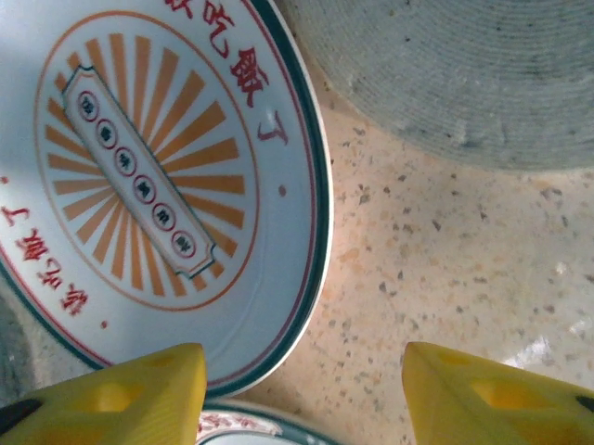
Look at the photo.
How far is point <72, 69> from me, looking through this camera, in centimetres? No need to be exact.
14 centimetres
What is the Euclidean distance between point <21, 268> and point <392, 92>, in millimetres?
184 millimetres
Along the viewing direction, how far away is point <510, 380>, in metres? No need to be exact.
0.07 metres
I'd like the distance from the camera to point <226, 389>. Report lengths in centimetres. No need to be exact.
14 centimetres
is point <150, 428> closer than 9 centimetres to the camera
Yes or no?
yes
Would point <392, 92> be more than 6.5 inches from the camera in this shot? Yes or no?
no
